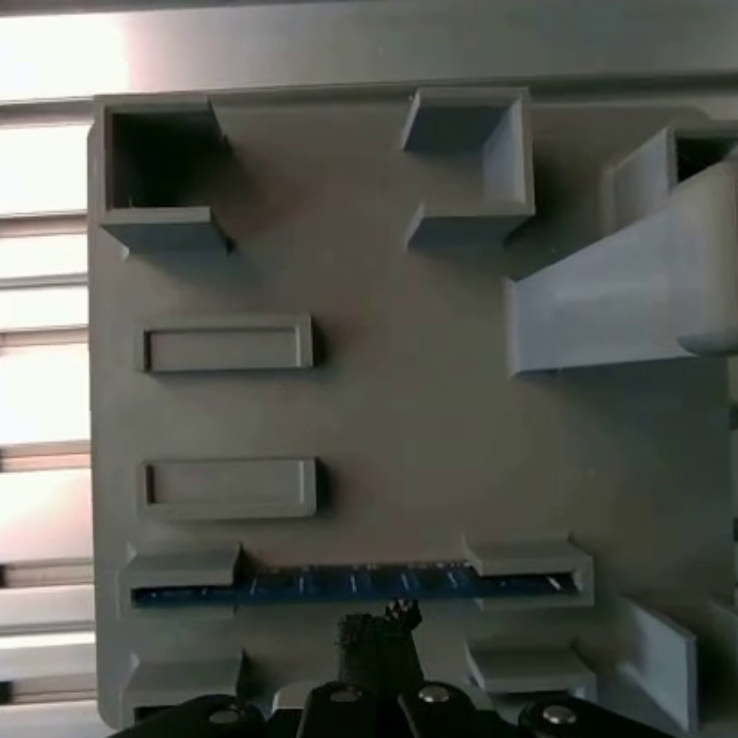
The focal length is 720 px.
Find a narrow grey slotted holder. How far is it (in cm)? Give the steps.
Location: (329, 289)
Endpoints: (473, 688), (491, 90)
Size in pixels = √((491 - 473)² + (688 - 90)²) = 598 px
Physical size ≈ 18.8 cm
Distance = focal length · physical size / size in pixels = 720 · 18.8 / 598 = 22.6 cm
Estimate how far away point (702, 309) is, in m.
0.111
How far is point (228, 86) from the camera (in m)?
0.250
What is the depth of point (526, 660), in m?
0.230
